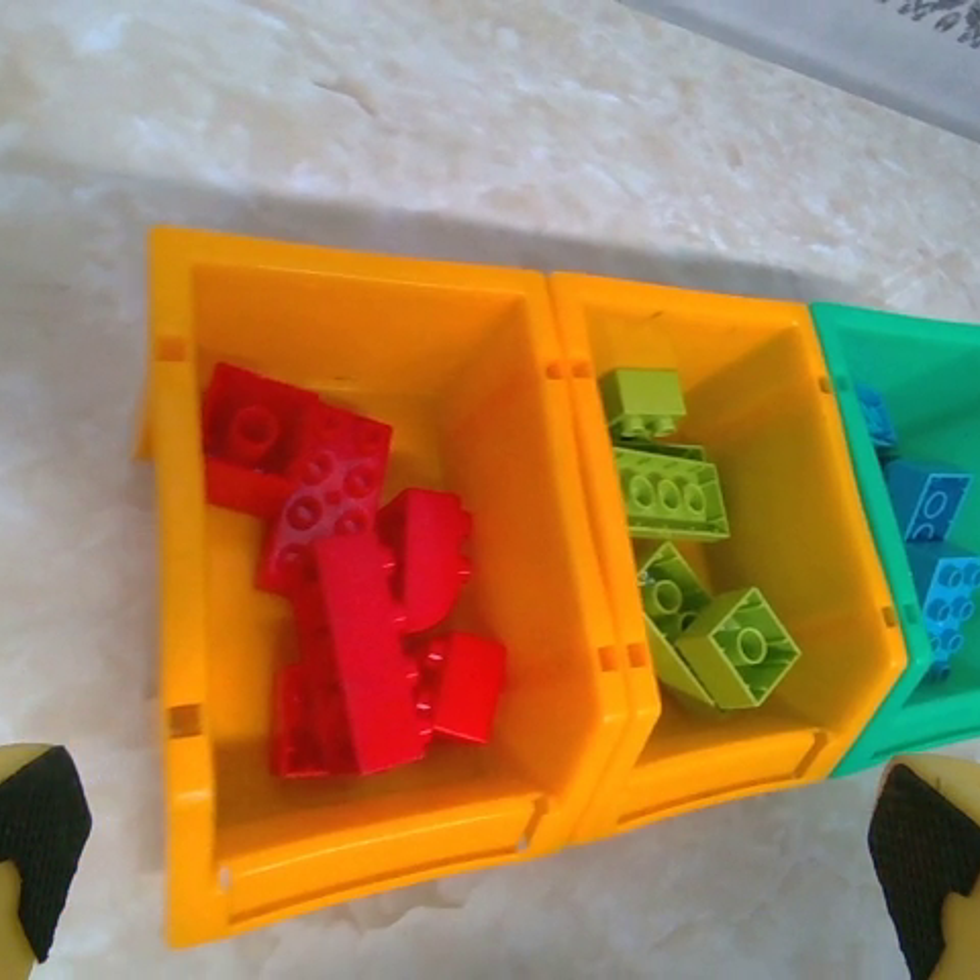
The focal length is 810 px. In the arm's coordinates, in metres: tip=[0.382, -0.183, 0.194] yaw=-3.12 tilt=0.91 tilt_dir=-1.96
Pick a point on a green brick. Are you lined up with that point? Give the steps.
Green brick: pixel (738, 648)
Where the gripper would land if lowered straight down: (204, 789)
Offset right in the picture: about 0.171 m
Offset up in the picture: about 0.049 m
Picture right, in the arm's axes = (cos(yaw), sin(yaw)) = (cos(-3.12), sin(-3.12)) = (-1.000, -0.022)
Picture up, in the arm's axes = (-sin(yaw), cos(yaw)) = (0.022, -1.000)
Move = offset right * picture right + offset up * picture up = 0.171 * (-1.000, -0.022) + 0.049 * (0.022, -1.000) = (-0.170, -0.053) m
Goal = tip + move = (0.382, -0.183) + (-0.170, -0.053) = (0.212, -0.236) m
Length of the move = sqrt((-0.170)^2 + (-0.053)^2) = 0.178 m
Lined up (within 0.02 m)? 0.178 >= 0.02, so no
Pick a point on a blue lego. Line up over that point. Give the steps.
Blue lego: pixel (927, 491)
Where the gripper would land if lowered straight down: (204, 789)
Offset right in the picture: about 0.288 m
Offset up in the picture: about 0.128 m
Picture right, in the arm's axes = (cos(yaw), sin(yaw)) = (cos(-3.12), sin(-3.12)) = (-1.000, -0.022)
Picture up, in the arm's axes = (-sin(yaw), cos(yaw)) = (0.022, -1.000)
Move = offset right * picture right + offset up * picture up = 0.288 * (-1.000, -0.022) + 0.128 * (0.022, -1.000) = (-0.285, -0.134) m
Goal = tip + move = (0.382, -0.183) + (-0.285, -0.134) = (0.097, -0.317) m
Length of the move = sqrt((-0.285)^2 + (-0.134)^2) = 0.315 m
Lined up already (within 0.02 m)? 0.315 >= 0.02, so no
